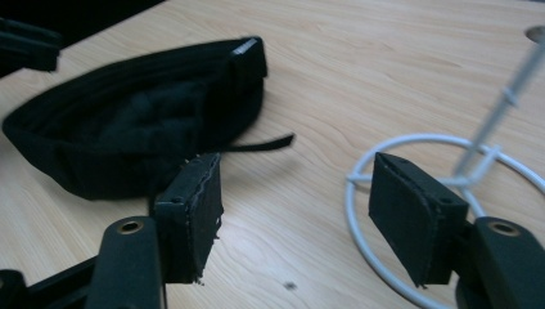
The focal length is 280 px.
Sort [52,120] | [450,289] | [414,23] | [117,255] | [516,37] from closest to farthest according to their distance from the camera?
1. [117,255]
2. [450,289]
3. [52,120]
4. [516,37]
5. [414,23]

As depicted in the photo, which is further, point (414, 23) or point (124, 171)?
point (414, 23)

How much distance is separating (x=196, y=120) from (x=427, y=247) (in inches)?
8.36

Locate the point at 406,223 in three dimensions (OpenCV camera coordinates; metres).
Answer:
(0.039, 0.020, 0.080)

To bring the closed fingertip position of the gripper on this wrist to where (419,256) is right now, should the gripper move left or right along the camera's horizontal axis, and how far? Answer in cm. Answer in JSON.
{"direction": "right", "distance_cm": 3.1}

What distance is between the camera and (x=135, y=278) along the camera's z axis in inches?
2.04

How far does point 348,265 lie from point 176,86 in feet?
0.73

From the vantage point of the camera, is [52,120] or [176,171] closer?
[176,171]

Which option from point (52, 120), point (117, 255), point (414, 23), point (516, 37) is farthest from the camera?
point (414, 23)

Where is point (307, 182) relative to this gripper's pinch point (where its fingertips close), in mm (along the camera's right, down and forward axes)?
(19, 15, 102)

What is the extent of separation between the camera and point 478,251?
0.06 meters

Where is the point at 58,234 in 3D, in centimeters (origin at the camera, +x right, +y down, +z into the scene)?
(-16.0, 6.0, 20.7)

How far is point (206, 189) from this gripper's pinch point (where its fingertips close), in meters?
0.04

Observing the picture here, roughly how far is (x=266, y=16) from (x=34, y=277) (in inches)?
15.78

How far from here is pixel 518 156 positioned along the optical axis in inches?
8.18

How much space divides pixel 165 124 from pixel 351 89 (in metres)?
0.18

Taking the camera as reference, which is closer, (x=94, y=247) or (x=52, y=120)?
(x=94, y=247)

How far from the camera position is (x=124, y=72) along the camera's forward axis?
11.26 inches

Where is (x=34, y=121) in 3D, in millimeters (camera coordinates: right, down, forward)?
(-209, -29, 244)

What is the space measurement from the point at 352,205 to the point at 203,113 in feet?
0.49

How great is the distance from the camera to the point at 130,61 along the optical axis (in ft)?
0.98

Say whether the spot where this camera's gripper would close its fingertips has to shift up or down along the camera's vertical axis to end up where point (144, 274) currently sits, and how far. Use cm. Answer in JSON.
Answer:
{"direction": "down", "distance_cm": 1.6}

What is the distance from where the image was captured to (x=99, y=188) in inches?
8.25

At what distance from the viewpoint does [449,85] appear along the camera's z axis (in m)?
0.27

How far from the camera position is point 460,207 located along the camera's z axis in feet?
0.22

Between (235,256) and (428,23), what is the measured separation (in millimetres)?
364

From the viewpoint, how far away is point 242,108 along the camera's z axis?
262 mm
